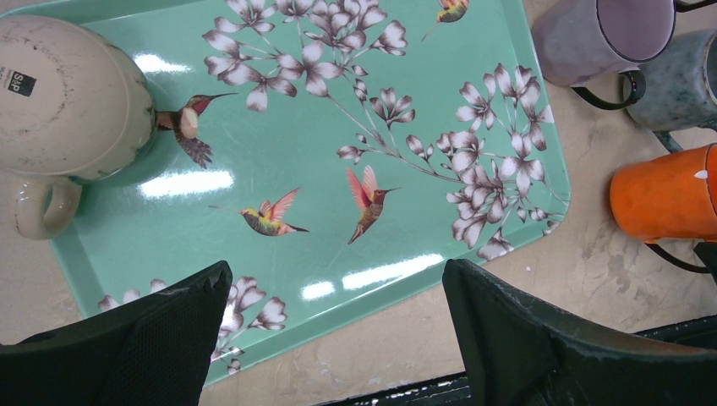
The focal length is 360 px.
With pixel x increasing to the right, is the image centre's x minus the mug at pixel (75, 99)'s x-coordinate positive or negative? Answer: positive
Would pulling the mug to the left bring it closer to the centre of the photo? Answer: no
